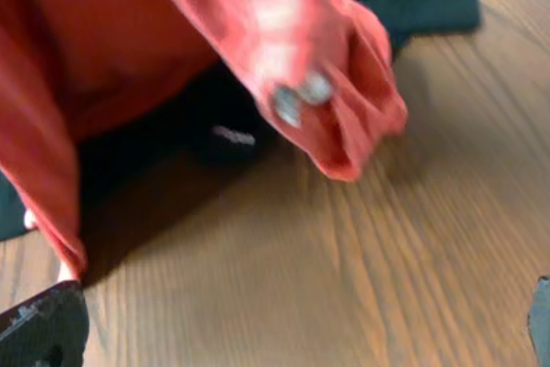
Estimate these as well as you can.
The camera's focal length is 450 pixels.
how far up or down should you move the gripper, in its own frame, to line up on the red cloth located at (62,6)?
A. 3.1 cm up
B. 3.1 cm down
A
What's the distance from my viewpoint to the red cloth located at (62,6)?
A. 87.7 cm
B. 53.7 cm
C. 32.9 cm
C
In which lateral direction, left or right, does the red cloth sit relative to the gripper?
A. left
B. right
A
